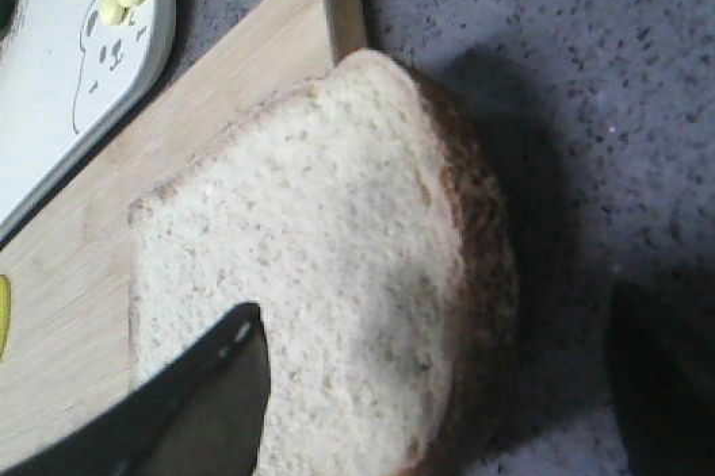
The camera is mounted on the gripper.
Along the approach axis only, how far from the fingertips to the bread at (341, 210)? 4.2cm.
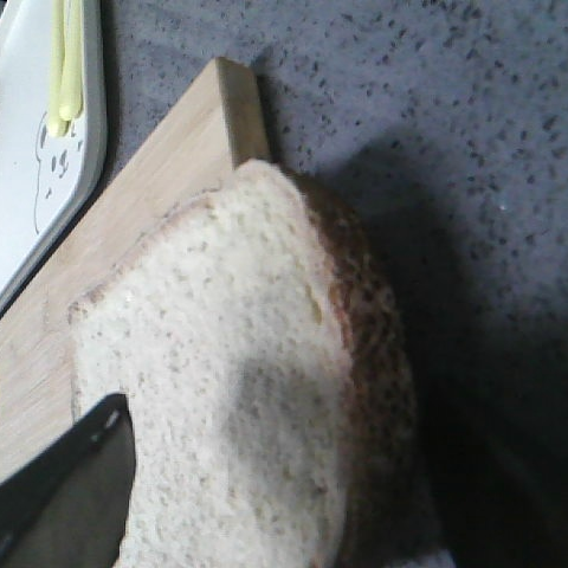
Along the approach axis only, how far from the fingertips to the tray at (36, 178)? 30.6cm.
